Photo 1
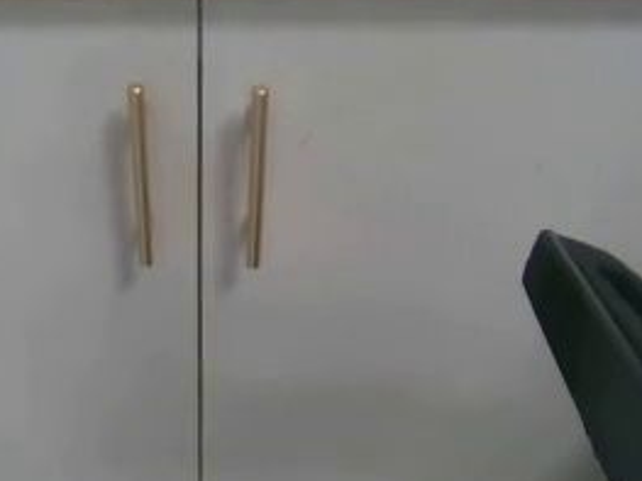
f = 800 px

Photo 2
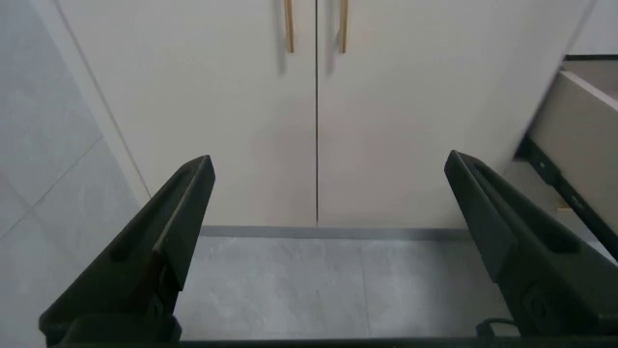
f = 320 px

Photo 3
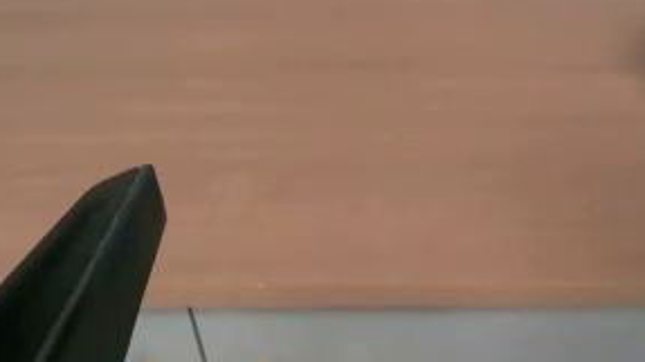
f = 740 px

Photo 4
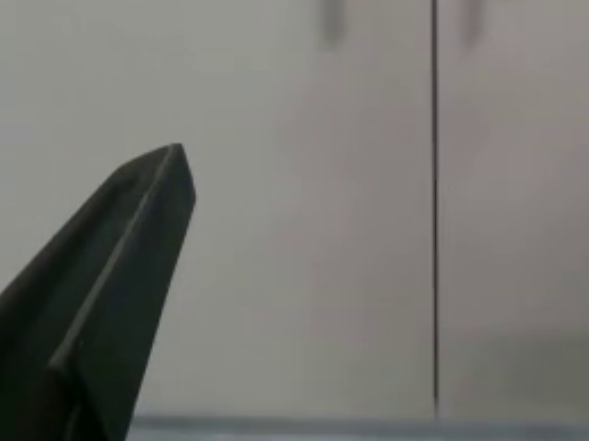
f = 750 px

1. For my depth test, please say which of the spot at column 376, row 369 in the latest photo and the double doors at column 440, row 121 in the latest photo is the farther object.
the spot at column 376, row 369 in the latest photo
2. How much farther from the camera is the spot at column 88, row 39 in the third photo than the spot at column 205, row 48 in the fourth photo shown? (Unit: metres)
0.228 metres
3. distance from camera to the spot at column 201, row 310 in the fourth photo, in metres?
0.648 metres
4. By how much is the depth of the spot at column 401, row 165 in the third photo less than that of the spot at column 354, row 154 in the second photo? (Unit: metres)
0.161 metres
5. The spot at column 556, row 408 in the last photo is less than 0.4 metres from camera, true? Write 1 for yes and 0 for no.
0
